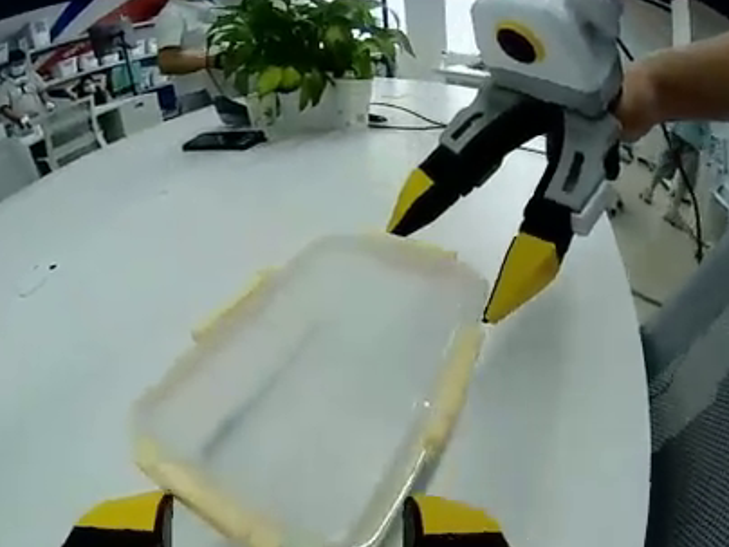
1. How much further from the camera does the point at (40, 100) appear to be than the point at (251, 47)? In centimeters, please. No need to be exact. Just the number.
225
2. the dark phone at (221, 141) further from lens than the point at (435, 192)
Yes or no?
Yes
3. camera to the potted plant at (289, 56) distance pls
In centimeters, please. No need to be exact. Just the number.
61
